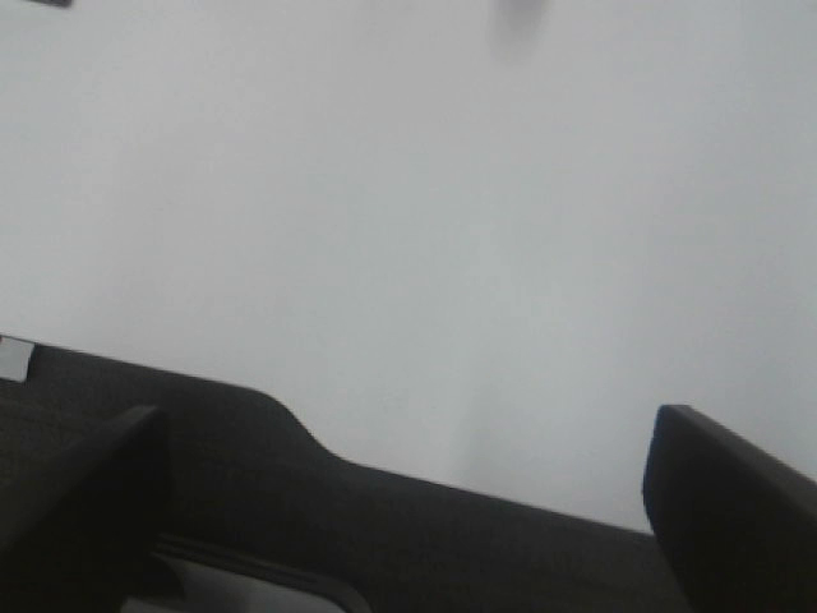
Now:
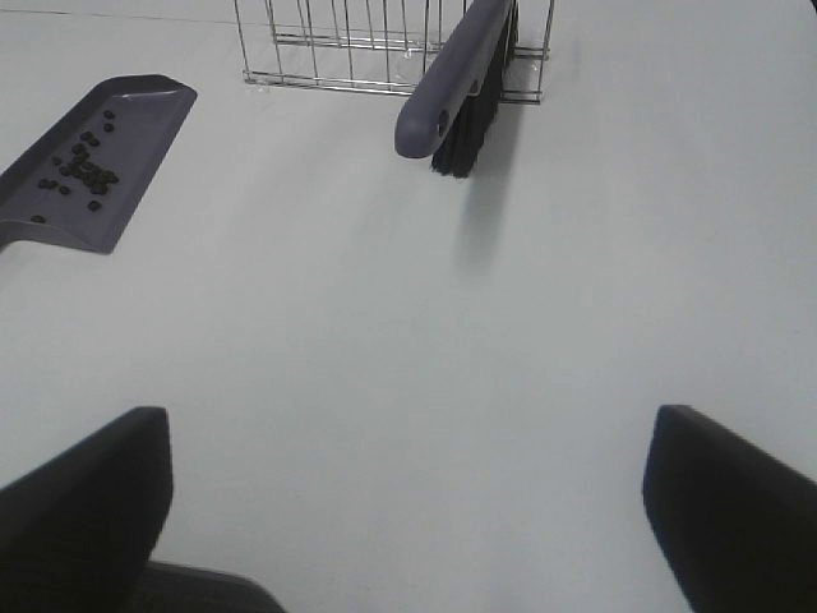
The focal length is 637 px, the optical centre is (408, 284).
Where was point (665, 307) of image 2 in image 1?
[743, 89]
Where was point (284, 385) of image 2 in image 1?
[283, 176]
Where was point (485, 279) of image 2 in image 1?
[525, 45]
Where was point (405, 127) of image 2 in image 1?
out of view
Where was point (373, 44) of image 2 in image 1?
out of view
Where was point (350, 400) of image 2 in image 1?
[358, 198]
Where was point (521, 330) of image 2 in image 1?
[562, 116]
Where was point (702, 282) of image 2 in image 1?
[794, 57]
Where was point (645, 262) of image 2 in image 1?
[728, 26]
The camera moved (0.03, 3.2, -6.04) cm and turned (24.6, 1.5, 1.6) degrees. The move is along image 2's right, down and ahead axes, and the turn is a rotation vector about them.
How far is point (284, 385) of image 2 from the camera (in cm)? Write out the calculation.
Same point in image 1: (283, 176)
Lens distortion: small
Corrected for the turn = (283, 176) rotated by (-24.6, -1.5, -1.6) degrees = (263, 459)
Shift in y = 459 - 385 = 74 px
Pixels from centre = 459 - 284 = 175 px
Depth = (focal length * move down - pixels from centre * move ahead) / shift = (637 * 3.2 - 175 * (-6.04)) / 74 = (2038.4 - (-1057)) / 74 = 3095.4 / 74 = 41.8 cm
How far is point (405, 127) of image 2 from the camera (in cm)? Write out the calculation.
Same point in image 1: out of view, so can't triangulate
Depth ~ 36.7 cm
